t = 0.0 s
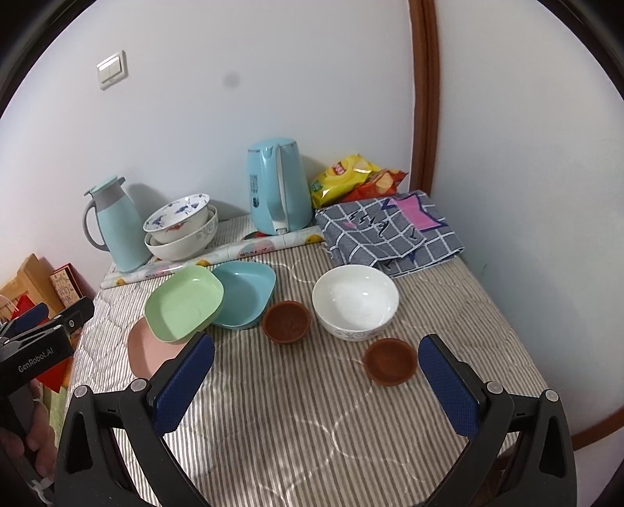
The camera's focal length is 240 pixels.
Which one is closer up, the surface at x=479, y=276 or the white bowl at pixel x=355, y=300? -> the white bowl at pixel x=355, y=300
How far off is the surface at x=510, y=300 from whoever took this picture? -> 16.9 in
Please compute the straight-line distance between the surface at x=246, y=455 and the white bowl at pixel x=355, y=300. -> 11.0 in
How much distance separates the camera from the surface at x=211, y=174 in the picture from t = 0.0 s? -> 21.7 in
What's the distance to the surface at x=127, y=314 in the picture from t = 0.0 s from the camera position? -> 15.5 in
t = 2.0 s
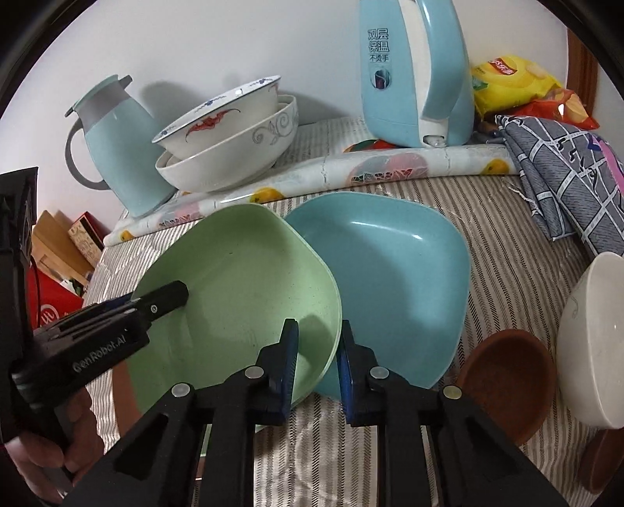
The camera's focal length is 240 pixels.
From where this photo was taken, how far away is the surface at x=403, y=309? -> 5.9 in
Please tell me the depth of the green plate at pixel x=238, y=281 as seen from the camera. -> 6.3 in
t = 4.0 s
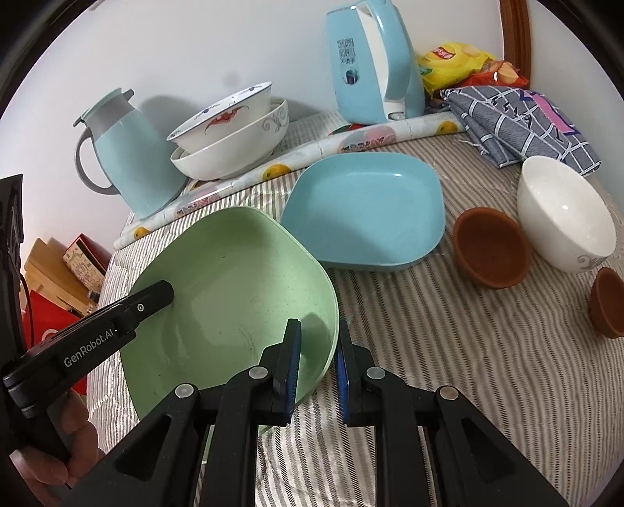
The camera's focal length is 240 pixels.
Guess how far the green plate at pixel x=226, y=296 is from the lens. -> 6.4 in
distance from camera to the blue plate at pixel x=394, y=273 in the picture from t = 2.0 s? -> 6.5 in
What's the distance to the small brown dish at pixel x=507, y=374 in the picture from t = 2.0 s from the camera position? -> 3.9 in
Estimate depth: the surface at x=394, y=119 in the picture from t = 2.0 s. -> 8.5 in
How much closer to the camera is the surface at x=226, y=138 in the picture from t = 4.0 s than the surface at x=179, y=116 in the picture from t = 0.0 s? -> 7.6 in
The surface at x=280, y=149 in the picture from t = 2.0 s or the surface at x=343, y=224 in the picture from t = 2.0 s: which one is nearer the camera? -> the surface at x=343, y=224 in the picture from t = 2.0 s
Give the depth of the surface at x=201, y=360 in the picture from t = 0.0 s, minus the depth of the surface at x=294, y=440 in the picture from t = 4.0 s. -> -1.7 in
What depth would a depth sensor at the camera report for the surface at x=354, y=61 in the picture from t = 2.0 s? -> 10.1 in
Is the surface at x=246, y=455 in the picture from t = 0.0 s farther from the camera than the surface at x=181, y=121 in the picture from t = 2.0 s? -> no
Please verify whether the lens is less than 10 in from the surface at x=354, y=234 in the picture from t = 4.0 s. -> yes
